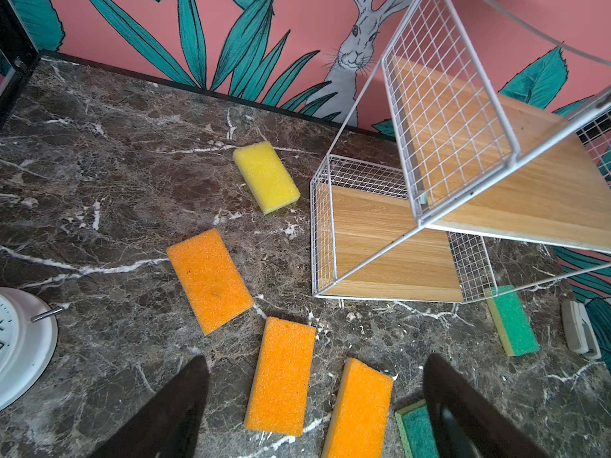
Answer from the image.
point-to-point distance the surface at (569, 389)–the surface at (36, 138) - 983 mm
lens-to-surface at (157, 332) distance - 323 mm
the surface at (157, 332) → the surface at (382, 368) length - 315 mm
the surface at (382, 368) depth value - 391 mm
